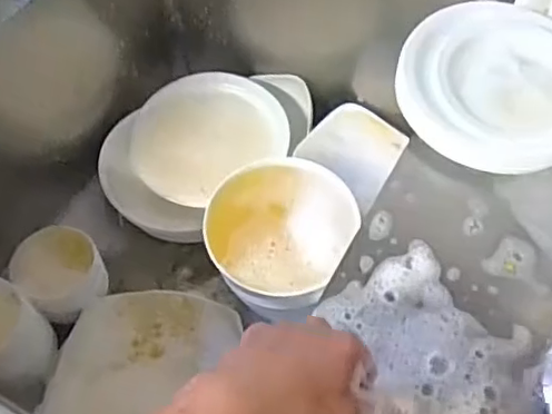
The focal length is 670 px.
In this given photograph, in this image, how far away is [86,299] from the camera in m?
0.821

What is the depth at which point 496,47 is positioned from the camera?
2.166 feet

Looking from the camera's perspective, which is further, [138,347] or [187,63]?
[187,63]

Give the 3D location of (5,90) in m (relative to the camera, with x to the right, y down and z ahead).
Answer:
(-0.341, -0.146, 0.835)

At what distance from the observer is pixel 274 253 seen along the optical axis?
0.771 meters

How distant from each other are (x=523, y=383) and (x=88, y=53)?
2.344ft

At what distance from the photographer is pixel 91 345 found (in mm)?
800

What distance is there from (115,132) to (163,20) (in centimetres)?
20.2

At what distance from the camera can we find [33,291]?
2.579 ft

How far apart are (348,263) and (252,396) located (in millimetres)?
219

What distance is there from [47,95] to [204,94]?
22.2 centimetres

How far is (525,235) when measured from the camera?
59.6 cm

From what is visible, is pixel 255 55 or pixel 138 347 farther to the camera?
pixel 255 55

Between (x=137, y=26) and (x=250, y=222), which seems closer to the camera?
(x=250, y=222)

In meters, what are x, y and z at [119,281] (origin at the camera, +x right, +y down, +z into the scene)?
(-0.229, 0.108, 0.973)

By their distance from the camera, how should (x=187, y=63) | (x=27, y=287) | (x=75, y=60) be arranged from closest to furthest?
(x=27, y=287), (x=75, y=60), (x=187, y=63)

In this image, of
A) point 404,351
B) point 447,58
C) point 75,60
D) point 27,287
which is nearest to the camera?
point 404,351

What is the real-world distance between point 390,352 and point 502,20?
35.8 cm

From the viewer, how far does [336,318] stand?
1.824 ft

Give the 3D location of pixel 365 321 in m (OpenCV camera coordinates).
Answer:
(0.074, 0.094, 0.552)

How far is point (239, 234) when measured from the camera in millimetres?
784

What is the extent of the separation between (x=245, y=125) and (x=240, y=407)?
2.055 feet

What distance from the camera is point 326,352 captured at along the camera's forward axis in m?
0.408
